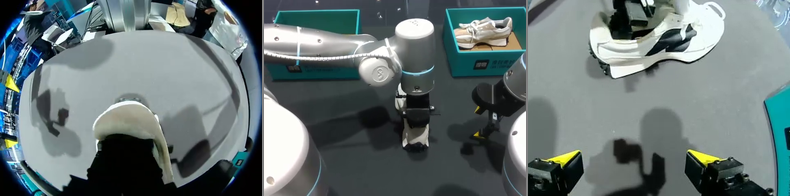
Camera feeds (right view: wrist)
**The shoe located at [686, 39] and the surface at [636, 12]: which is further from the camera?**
shoe located at [686, 39]

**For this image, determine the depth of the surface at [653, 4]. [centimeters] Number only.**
12.3

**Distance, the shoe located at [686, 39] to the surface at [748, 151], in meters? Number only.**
0.266

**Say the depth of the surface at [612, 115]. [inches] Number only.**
9.6

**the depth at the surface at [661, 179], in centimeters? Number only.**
22.3

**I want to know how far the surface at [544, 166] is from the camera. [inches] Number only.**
2.1

